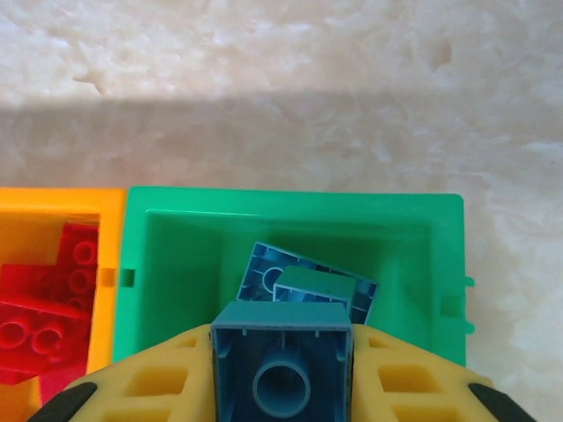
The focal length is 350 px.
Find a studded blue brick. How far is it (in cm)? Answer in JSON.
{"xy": [282, 353], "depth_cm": 7.7}
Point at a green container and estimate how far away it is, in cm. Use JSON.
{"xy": [190, 237], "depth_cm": 16.1}
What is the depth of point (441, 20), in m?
0.19
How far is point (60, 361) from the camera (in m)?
0.16
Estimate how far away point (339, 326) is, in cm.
7.5
